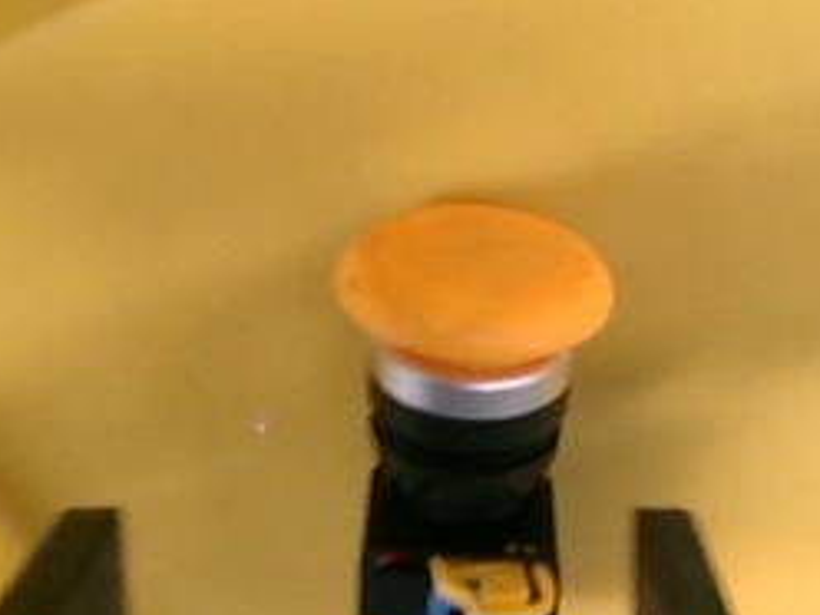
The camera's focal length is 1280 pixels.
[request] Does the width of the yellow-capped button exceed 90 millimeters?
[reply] No.
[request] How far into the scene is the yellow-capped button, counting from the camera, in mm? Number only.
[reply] 172
